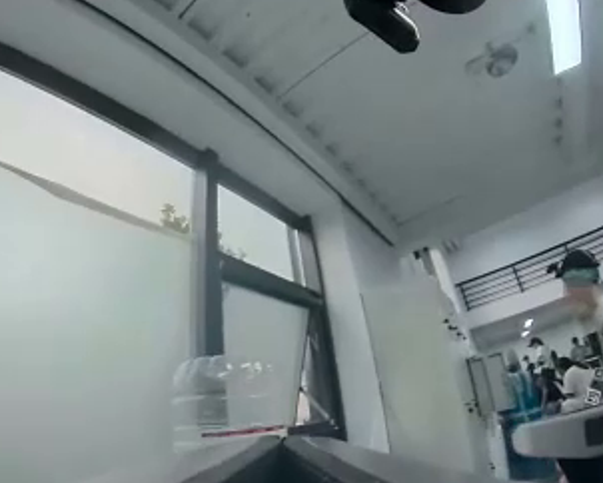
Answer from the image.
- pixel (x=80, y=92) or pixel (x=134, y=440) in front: pixel (x=134, y=440)
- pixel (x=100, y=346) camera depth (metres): 0.8
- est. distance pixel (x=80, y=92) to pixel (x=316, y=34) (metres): 1.2
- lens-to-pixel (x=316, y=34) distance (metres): 1.5
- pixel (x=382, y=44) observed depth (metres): 1.6
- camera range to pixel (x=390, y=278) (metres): 2.6
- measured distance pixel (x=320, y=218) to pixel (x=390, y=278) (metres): 0.9
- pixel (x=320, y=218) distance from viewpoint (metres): 2.2
